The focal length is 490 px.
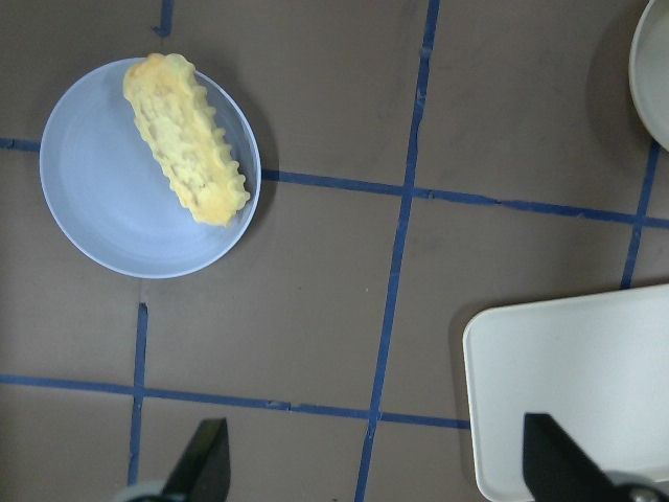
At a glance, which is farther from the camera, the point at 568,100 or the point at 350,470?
the point at 350,470

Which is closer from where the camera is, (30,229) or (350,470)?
(30,229)

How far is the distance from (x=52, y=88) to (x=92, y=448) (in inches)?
14.24

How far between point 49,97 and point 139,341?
24.8 centimetres

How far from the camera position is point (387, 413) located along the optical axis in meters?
0.509

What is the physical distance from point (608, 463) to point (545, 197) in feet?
0.984

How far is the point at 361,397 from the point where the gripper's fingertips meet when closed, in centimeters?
35.9

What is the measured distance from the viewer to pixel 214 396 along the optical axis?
50.1 centimetres

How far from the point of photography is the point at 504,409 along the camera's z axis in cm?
50.9

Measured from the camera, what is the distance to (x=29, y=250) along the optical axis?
0.475 meters

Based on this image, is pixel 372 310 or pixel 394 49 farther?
pixel 372 310

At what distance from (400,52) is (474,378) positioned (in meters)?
0.331

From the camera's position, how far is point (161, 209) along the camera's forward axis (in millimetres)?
468

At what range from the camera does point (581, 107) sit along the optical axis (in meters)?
0.467

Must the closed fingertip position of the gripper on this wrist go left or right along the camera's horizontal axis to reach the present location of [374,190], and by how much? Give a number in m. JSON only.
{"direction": "right", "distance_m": 0.025}

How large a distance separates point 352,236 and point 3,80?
0.359 metres

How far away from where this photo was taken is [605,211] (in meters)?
0.483

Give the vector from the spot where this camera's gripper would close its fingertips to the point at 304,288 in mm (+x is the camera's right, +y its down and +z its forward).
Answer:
(-44, -20, 327)

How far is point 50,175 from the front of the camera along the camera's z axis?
1.452 ft

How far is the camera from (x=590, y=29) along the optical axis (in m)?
0.457

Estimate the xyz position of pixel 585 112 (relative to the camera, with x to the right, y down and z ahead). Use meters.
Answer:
(0.240, -0.134, 0.468)

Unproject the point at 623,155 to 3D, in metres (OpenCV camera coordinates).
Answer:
(0.281, -0.094, 0.475)

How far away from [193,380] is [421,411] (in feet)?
0.782

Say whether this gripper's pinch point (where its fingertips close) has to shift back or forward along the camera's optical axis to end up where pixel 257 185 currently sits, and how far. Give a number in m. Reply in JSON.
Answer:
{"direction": "forward", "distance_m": 0.283}

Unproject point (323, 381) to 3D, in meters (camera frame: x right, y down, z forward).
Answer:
(-0.014, 0.134, 0.502)
